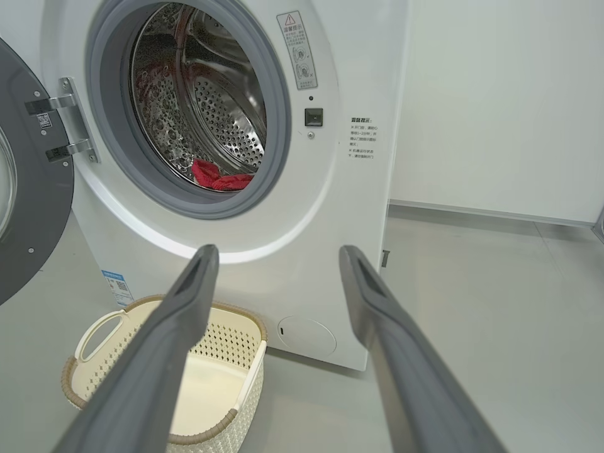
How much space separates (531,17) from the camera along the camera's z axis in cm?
68.1

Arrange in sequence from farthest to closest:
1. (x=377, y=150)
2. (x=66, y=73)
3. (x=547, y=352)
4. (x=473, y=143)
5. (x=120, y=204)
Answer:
(x=473, y=143)
(x=547, y=352)
(x=120, y=204)
(x=66, y=73)
(x=377, y=150)

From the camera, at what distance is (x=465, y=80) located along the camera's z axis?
779mm

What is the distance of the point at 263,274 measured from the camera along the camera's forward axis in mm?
478

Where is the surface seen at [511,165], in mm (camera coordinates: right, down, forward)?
(541, -158, 858)

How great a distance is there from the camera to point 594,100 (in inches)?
28.85

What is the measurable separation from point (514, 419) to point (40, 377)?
0.831 m

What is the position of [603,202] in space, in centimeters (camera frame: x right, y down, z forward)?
(76.8, -6.2, 84.5)

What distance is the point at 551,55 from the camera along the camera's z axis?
2.324 ft

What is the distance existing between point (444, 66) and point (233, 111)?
518 millimetres

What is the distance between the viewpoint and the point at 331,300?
1.543ft

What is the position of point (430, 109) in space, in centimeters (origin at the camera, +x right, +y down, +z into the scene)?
(32.8, -30.1, 83.3)

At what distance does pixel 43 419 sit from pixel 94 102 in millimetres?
534

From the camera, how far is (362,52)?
0.297 metres

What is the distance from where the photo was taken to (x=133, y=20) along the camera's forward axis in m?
0.371

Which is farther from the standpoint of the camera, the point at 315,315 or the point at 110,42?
the point at 315,315

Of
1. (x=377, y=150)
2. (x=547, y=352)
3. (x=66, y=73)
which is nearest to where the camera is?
(x=377, y=150)

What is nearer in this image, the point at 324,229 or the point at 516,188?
the point at 324,229

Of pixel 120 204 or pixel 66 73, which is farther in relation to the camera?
pixel 120 204

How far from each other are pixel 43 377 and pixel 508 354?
882 mm

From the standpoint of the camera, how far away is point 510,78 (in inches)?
29.65

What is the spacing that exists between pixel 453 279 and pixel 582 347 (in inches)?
10.12

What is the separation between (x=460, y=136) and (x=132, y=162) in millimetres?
794
